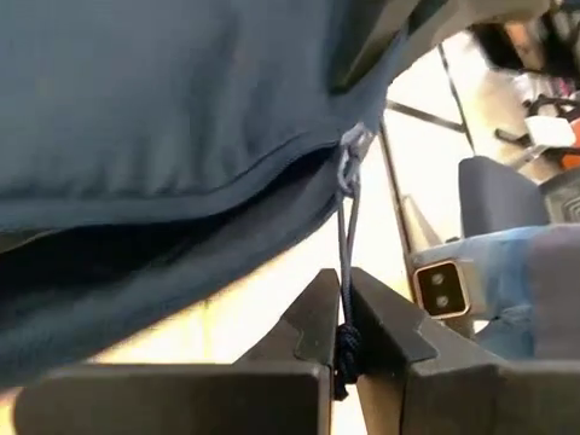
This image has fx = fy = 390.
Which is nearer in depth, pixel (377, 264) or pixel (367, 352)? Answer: Pixel (367, 352)
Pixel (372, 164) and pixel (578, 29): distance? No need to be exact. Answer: ~19 centimeters
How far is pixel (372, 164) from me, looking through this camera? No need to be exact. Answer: ~37 centimeters
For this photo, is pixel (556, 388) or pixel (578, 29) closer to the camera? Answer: Pixel (556, 388)
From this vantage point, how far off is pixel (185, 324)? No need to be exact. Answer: ~23 centimeters
